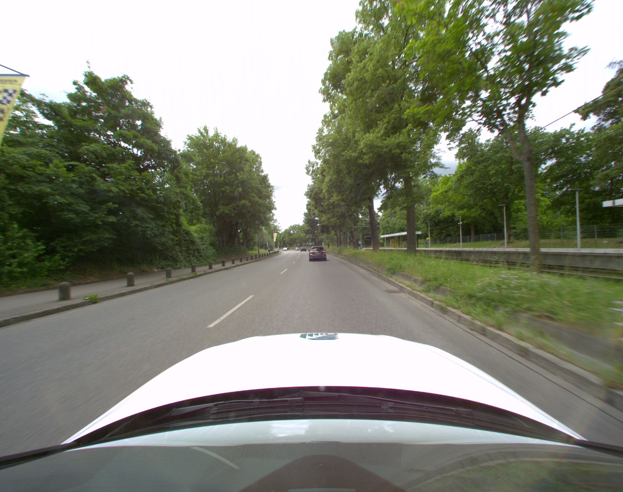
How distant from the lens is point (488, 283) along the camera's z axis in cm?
478

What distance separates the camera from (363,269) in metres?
14.5

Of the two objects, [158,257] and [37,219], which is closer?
[37,219]

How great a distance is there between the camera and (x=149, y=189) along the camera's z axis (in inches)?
538

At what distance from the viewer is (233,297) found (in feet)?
23.9

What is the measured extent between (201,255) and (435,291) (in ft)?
65.0

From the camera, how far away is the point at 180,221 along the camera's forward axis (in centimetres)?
1826

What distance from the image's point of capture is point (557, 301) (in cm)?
361

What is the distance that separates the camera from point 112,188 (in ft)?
37.0

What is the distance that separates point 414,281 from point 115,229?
16.8 m

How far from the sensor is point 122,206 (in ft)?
42.6

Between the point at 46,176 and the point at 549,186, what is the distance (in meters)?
35.5

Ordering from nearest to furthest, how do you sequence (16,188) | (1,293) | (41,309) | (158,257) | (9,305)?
1. (41,309)
2. (9,305)
3. (1,293)
4. (16,188)
5. (158,257)

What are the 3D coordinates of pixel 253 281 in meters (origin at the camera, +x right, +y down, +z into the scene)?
(-2.85, 1.68, 10.67)

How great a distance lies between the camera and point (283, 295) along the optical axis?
7.31 meters

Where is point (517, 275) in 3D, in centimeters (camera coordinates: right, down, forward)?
(409, 61, 472)

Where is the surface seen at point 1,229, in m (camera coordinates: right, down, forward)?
(-12.10, -0.59, 8.96)

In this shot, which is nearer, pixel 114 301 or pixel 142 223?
pixel 114 301

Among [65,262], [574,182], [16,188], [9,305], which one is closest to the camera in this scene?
[9,305]

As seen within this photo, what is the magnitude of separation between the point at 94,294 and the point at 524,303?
11596mm

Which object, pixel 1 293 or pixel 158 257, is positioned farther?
pixel 158 257

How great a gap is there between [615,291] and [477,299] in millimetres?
1852

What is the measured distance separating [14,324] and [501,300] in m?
10.6
